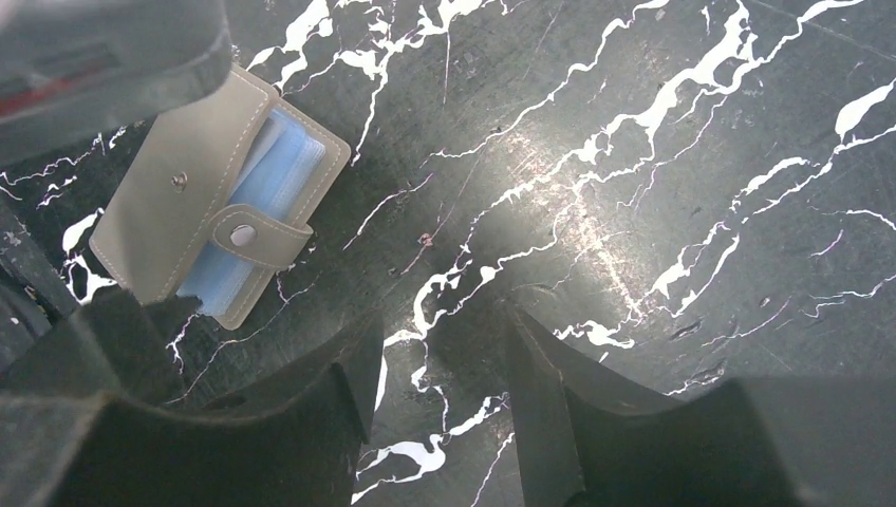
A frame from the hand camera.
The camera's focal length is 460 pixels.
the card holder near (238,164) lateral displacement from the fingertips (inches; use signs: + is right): -3
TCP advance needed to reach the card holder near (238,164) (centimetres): 6
